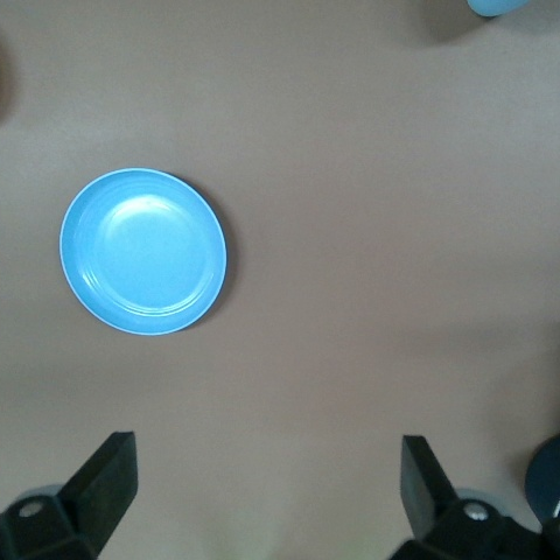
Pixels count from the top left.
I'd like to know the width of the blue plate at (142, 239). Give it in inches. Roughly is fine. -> I'd estimate 8 inches.
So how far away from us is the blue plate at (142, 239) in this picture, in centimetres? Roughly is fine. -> The blue plate at (142, 239) sits about 55 centimetres away.
